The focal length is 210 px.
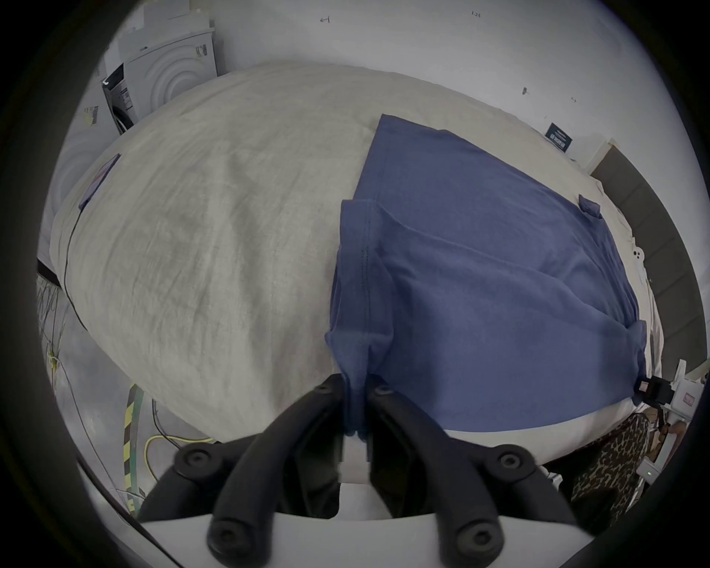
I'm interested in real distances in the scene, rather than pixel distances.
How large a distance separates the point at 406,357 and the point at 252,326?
99 millimetres

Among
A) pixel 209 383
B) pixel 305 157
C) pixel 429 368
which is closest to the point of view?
pixel 209 383

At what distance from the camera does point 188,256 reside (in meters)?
0.128

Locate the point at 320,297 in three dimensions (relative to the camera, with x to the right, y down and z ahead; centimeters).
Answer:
(-2.2, 0.8, 12.8)

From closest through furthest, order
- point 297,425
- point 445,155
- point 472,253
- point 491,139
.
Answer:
point 297,425 → point 472,253 → point 445,155 → point 491,139

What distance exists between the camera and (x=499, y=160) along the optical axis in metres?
0.237

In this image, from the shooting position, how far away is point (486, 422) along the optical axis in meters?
0.115

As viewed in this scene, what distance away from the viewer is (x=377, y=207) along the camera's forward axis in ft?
0.532

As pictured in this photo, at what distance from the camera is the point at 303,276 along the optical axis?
0.132 meters

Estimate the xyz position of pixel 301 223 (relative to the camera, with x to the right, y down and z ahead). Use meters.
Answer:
(-0.040, -0.046, 0.149)

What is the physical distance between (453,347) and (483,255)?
0.086 meters

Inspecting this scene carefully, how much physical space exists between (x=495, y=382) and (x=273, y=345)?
0.160m

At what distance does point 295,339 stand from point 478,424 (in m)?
0.145

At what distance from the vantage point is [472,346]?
0.447 feet

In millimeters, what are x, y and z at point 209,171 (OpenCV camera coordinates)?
(-156, -121, 167)

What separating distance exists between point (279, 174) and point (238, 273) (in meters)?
0.105

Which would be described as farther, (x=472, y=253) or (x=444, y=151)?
(x=444, y=151)

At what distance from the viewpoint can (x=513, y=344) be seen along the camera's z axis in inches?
5.50

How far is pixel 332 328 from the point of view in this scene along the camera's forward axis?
122 mm

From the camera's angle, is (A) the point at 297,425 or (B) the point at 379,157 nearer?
(A) the point at 297,425

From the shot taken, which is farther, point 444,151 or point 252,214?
point 444,151

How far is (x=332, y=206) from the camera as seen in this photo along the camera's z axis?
0.159 meters

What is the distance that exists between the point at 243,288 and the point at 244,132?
0.763 feet
